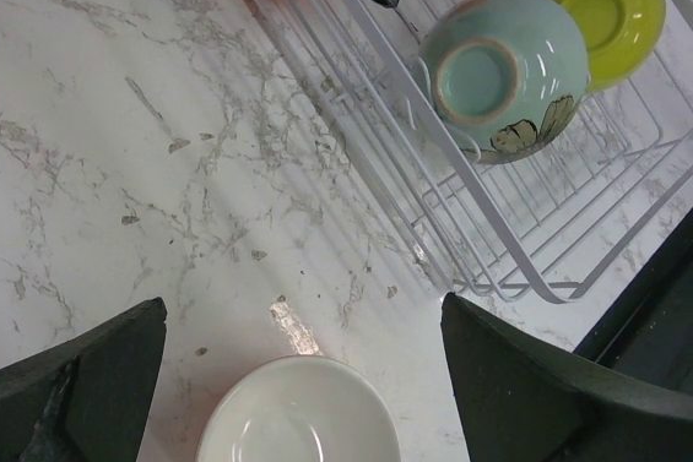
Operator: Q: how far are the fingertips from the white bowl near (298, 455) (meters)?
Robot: Approximately 0.191 meters.
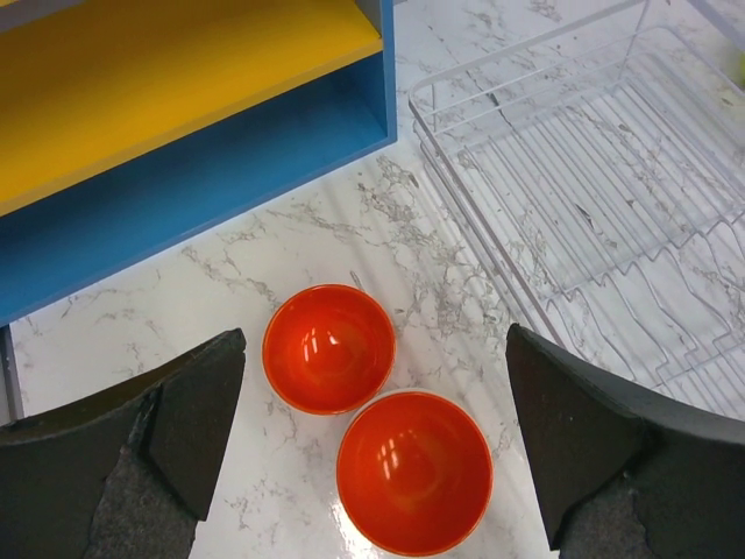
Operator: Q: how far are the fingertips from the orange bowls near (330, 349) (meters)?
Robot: Approximately 0.272 meters.
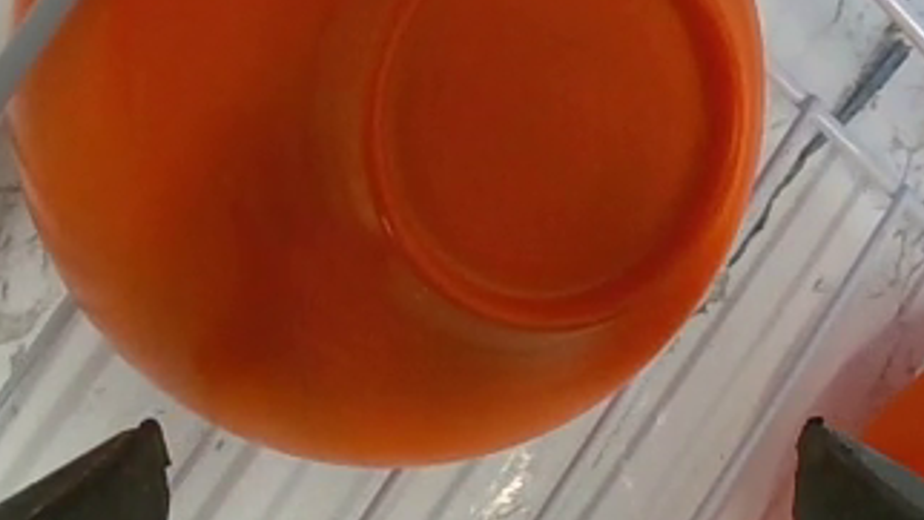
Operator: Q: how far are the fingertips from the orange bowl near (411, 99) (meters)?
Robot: Approximately 0.052 meters.
